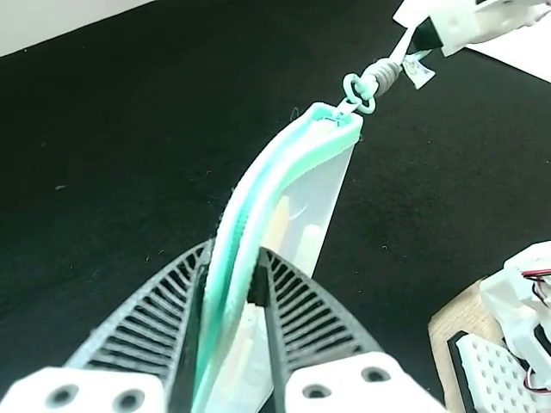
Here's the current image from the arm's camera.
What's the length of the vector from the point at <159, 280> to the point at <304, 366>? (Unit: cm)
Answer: Roughly 4.7 centimetres.
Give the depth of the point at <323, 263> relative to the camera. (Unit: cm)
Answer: Roughly 37.2 centimetres.
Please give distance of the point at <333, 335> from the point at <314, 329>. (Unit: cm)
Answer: Roughly 0.5 centimetres.
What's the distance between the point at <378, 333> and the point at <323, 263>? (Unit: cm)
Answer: Roughly 8.3 centimetres.
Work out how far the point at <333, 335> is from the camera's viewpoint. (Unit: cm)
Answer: Roughly 9.1 centimetres.
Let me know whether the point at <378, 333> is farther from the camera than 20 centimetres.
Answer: Yes.
